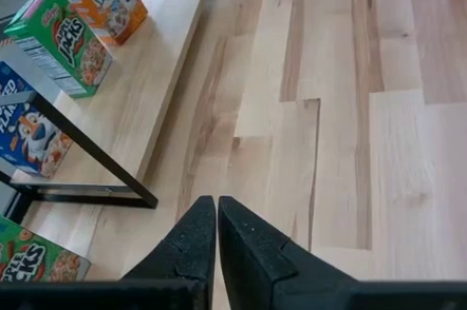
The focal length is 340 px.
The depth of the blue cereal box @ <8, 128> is 0.347 m.
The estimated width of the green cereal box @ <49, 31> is 0.078 m.
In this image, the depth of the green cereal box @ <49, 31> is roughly 0.393 m.
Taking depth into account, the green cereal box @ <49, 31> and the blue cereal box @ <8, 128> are 0.126 m apart.
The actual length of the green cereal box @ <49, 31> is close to 0.125 m.
